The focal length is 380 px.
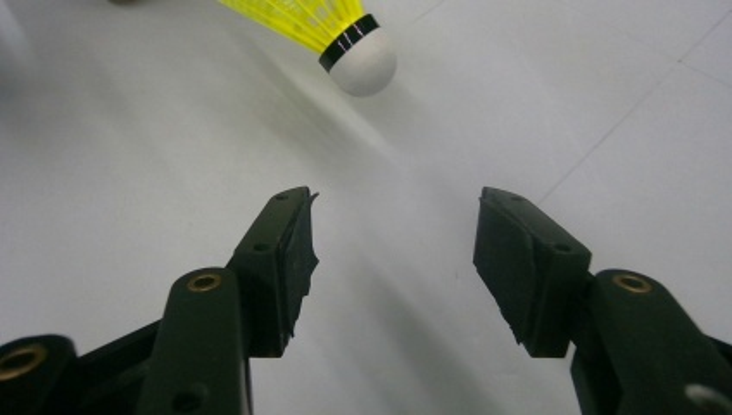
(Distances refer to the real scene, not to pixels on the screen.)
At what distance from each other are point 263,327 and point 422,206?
103 mm

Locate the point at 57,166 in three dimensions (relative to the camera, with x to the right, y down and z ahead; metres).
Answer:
(-0.155, -0.020, 0.187)

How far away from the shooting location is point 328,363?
0.14m

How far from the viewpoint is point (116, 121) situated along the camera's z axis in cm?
19.8

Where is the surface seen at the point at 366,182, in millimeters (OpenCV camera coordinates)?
(1, -11, 170)

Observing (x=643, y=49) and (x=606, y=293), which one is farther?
(x=643, y=49)

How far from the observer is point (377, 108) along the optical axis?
18.9 cm

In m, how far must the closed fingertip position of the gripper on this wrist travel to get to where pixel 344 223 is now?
0.05

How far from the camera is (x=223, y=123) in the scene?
0.630ft

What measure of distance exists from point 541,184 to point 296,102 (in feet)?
0.41

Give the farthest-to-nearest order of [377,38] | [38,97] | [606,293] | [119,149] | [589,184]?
[38,97] > [119,149] > [589,184] > [377,38] > [606,293]

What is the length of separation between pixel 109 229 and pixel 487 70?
199 millimetres

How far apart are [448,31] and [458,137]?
0.07 m

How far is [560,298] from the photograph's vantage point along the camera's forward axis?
0.242 feet

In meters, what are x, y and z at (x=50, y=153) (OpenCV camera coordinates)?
(-0.162, -0.028, 0.192)

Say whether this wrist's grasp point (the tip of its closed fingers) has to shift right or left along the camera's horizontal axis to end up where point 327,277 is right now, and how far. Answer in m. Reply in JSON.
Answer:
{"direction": "left", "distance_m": 0.024}

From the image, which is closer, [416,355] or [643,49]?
[416,355]

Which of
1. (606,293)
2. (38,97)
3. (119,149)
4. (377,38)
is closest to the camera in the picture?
(606,293)

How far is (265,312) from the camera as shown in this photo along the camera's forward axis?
0.07m

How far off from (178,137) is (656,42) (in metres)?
0.25

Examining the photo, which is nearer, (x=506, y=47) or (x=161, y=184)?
(x=161, y=184)

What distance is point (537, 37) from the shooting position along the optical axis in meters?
0.20

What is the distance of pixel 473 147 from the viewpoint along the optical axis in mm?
175

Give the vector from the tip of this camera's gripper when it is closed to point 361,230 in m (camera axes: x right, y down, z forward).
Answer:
(-0.010, 0.003, 0.048)

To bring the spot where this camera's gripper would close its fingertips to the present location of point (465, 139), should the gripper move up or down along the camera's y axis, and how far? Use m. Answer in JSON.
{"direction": "up", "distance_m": 0.039}

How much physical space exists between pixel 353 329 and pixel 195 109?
0.14 metres

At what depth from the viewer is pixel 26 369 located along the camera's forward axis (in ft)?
0.18
